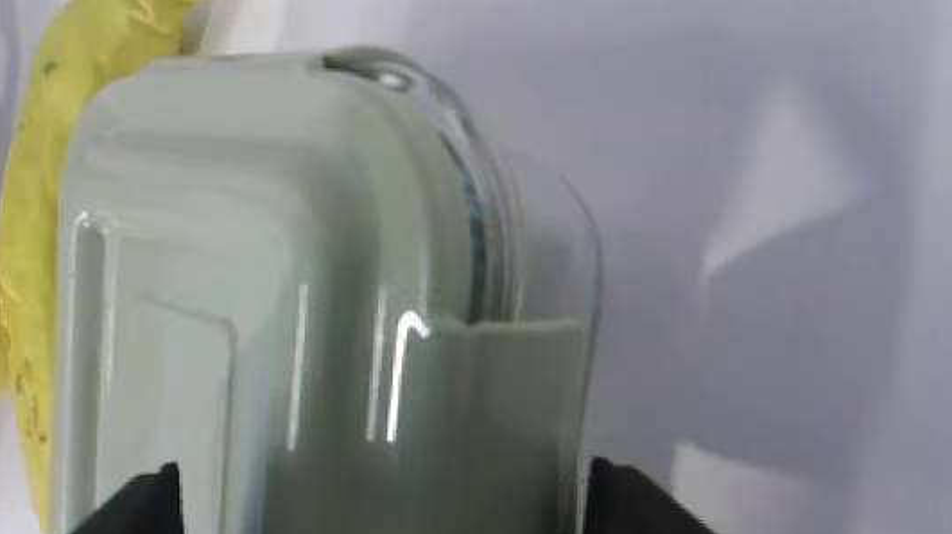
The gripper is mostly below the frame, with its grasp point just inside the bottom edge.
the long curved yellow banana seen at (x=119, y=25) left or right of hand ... left
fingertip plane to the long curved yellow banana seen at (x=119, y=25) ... 0.138 metres
